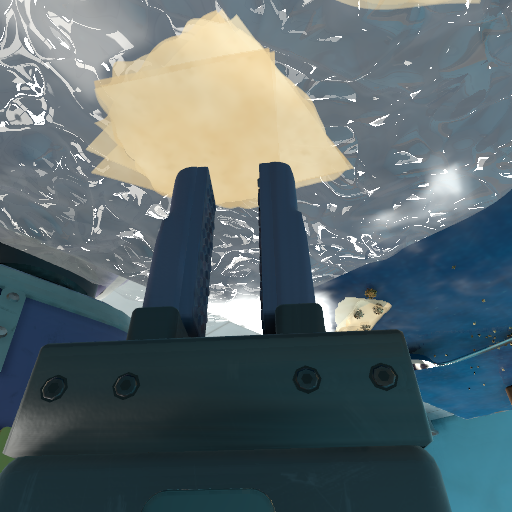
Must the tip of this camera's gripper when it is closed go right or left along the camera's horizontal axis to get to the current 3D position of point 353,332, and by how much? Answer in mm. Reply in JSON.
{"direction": "right", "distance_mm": 25}

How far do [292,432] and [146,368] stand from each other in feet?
0.09

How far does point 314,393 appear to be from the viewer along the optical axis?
0.06 metres

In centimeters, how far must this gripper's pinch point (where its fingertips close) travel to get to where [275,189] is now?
2.1

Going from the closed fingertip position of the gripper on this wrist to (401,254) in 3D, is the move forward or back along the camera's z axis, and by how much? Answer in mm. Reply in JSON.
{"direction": "forward", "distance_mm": 76}

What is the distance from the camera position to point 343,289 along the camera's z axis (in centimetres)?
23.0

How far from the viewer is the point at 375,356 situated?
0.07 meters

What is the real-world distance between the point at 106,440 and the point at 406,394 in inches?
1.94

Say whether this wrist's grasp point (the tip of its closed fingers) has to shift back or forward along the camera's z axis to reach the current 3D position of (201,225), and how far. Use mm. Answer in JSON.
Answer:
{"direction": "back", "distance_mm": 23}

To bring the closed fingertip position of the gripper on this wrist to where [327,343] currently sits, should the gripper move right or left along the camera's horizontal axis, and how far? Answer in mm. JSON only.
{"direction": "right", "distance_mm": 20}

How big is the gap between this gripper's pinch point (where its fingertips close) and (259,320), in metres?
0.15

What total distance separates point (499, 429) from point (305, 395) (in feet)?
11.33

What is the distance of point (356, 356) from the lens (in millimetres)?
68

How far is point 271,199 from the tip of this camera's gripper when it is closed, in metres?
0.02

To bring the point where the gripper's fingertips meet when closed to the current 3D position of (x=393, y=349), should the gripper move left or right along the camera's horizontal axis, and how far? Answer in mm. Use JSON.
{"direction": "right", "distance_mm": 31}

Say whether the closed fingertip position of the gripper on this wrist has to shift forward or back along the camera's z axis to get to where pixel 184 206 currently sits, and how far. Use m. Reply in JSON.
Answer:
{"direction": "back", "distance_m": 0.019}

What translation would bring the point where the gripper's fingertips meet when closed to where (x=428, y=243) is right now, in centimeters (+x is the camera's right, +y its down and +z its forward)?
(9.6, 1.8, 7.0)

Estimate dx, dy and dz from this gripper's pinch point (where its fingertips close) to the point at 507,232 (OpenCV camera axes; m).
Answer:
(0.133, 0.012, 0.064)

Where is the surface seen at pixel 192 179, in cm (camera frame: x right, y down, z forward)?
(-1.9, -2.3, 11.7)

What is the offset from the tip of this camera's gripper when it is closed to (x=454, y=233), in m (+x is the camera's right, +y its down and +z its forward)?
(0.106, 0.013, 0.064)
